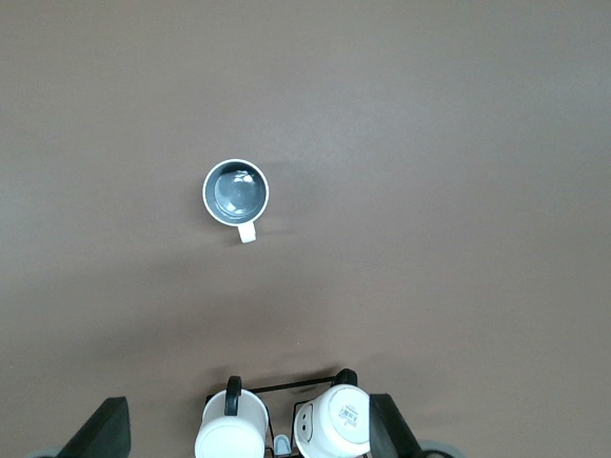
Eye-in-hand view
How far apart are the fingertips and the cup at pixel (230,439)? Report lengths in metres. Tell me briefly.
Answer:
Approximately 0.369 m.
